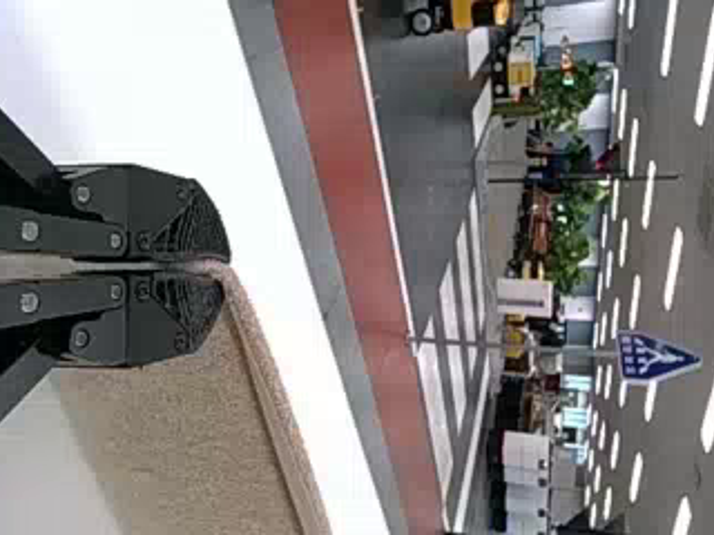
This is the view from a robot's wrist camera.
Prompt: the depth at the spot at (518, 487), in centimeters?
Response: 859.0 cm

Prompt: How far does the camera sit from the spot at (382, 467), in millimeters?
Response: 3376 mm

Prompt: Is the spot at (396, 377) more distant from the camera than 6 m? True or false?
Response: false

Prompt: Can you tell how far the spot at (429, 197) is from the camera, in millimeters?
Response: 4448 mm

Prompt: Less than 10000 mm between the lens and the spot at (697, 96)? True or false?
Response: true

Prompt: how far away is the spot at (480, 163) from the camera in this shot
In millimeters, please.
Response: 6909 mm

